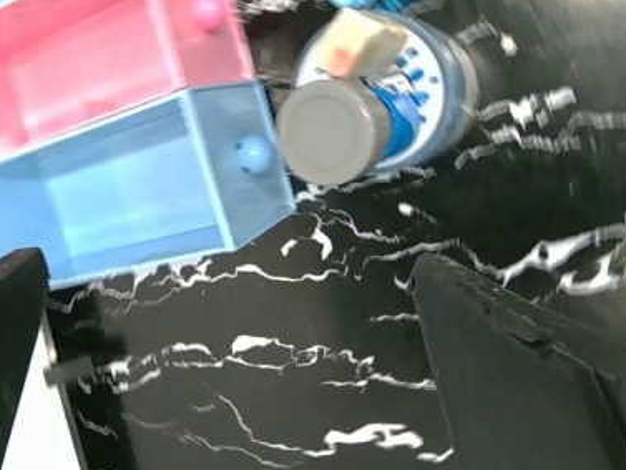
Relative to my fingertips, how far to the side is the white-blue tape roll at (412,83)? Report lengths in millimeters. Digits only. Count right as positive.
67
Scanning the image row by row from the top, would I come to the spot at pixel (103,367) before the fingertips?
no
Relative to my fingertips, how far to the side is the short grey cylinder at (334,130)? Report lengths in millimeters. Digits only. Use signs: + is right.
30
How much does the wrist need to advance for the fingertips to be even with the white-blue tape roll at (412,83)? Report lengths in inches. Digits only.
4
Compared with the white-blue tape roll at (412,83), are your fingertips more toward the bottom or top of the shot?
bottom
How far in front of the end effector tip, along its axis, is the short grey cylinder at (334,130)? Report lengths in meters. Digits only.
0.06
